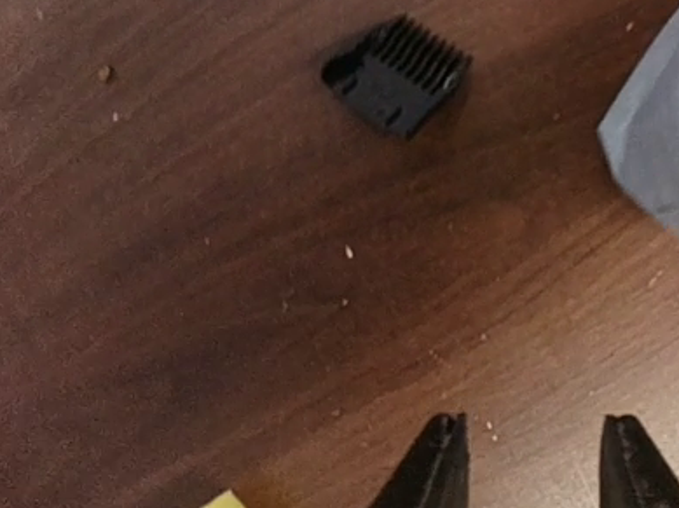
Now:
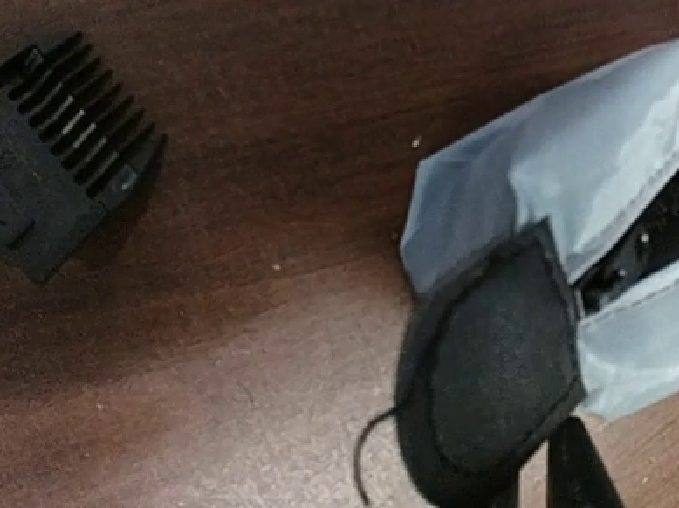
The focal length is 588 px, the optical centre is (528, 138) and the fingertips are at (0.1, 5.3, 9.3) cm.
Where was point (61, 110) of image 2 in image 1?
[406, 55]
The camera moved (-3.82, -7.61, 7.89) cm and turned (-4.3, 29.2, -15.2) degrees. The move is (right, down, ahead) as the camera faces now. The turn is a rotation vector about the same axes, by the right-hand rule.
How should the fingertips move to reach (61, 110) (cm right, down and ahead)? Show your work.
Match in image 1: (406, 55)
Lens distortion: large, but it has little effect on this depth
Corrected for the turn = (406, 55) rotated by (4.3, -29.2, 15.2) degrees = (63, -107)
Parallax in y = -107 − 110 = -217 px
Pixels from centre = -107 − 138 = -245 px
Depth = (focal length × move down − pixels from centre × move ahead) ÷ parallax = (588 × (-7.61) − (-245) × 7.89) ÷ (-217) = (-4474.68 − (-1933.05)) ÷ (-217) = -2541.63 ÷ (-217) = 11.7 cm
Right of the camera ≈ -11.9 cm
Down from the camera ≈ -0.7 cm
Offset = (right, down, depth) − fingertips = (-11.9, -0.7, 11.7) − (0.1, 5.3, 9.3) = (-12.0, -6.0, 2.4) cm
Between the fingers? no
